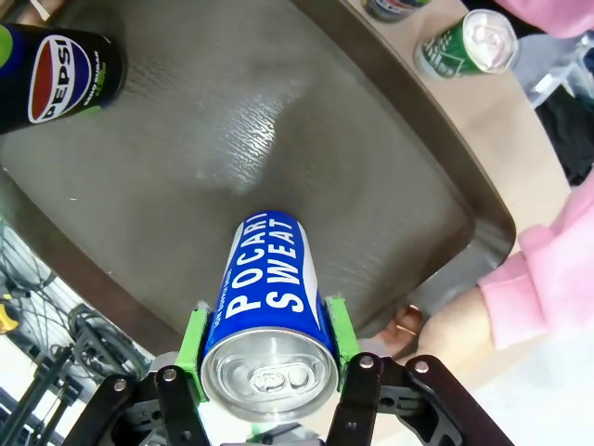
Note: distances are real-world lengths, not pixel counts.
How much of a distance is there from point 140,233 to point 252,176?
10.3 cm

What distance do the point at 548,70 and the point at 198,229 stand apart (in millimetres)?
1504

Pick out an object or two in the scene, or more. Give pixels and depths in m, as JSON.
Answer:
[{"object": "Pocari Sweat can", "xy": [268, 297], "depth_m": 0.118}, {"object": "tray", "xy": [352, 186], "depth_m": 0.232}]

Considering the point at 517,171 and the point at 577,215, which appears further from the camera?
the point at 517,171

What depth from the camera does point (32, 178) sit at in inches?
8.65

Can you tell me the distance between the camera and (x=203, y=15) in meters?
0.18

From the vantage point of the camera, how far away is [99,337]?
0.65 metres

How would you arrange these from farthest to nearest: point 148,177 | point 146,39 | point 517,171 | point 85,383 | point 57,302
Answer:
point 85,383 → point 57,302 → point 517,171 → point 148,177 → point 146,39

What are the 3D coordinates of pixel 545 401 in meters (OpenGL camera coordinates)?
(1.136, -0.784, -1.092)

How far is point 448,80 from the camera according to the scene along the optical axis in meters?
0.33

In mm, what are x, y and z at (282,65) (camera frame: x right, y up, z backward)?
(-9, 104, -195)

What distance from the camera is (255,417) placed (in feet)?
0.38

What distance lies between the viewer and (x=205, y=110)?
0.21m

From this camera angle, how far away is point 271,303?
0.377 ft

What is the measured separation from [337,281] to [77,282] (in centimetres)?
22.1

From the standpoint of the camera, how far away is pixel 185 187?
0.23 meters

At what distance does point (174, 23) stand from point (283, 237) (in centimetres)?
15.5

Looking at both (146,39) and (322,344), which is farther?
(146,39)
